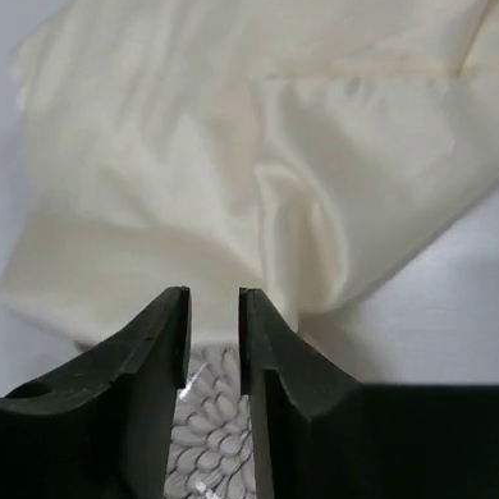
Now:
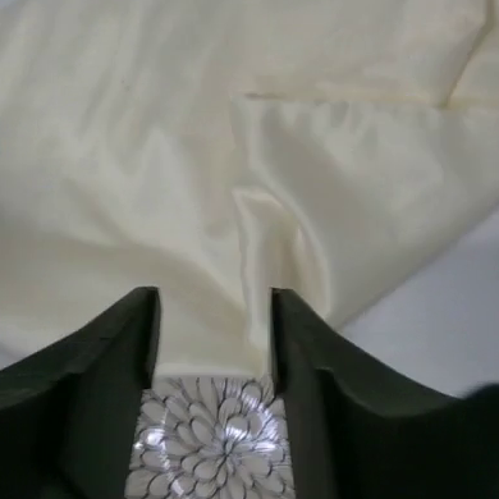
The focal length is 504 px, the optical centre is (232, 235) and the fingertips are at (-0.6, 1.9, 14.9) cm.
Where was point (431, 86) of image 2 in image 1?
[443, 55]
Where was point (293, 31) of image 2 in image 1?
[309, 14]
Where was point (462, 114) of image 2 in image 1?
[472, 80]
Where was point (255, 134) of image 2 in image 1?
[273, 113]
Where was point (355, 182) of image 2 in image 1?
[368, 152]
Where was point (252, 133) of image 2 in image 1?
[271, 112]
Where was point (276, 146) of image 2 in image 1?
[294, 123]
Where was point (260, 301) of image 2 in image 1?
[277, 271]
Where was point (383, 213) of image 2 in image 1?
[396, 180]
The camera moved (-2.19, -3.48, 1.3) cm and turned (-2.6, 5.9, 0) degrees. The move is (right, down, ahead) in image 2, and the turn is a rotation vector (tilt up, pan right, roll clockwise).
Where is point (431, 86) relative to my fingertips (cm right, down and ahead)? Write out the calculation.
Same point in image 1: (443, 55)
Lens distortion: small
Corrected for the turn = (443, 55) rotated by (2.6, -5.9, 0) degrees = (387, 36)
Disparity in y = 36 - 86 = -50 px
Pixels from centre = 36 - 235 = -199 px
Depth = (focal length * move down - pixels from centre * move ahead) / disparity = (504 * (-3.48) - (-199) * 1.3) / (-50) = (-1753.92 - (-258.7)) / (-50) = -1495.22 / (-50) = 29.9 cm
Right of the camera ≈ 11.9 cm
Down from the camera ≈ -8.9 cm
Offset = (right, down, depth) - fingertips = (11.9, -8.9, 29.9) - (-0.6, 1.9, 14.9) = (12.5, -10.8, 15.0) cm
Would closing now pinch that exact spot? no
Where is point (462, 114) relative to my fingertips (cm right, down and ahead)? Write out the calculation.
Same point in image 1: (472, 80)
Lens distortion: small
Corrected for the turn = (472, 80) rotated by (2.6, -5.9, 0) degrees = (414, 62)
Disparity in y = 62 - 114 = -52 px
Pixels from centre = 62 - 235 = -173 px
Depth = (focal length * move down - pixels from centre * move ahead) / disparity = (504 * (-3.48) - (-173) * 1.3) / (-52) = (-1753.92 - (-224.9)) / (-52) = -1529.02 / (-52) = 29.4 cm
Right of the camera = (x - centre x) * depth / focal length = (462 - 232) * 29.4 / 504 = 13.4 cm
Down from the camera = (y - centre y) * depth / focal length = (114 - 235) * 29.4 / 504 = -7.1 cm
Offset = (right, down, depth) - fingertips = (13.4, -7.1, 29.4) - (-0.6, 1.9, 14.9) = (14.0, -9.0, 14.5) cm
Would closing now pinch that exact spot? no
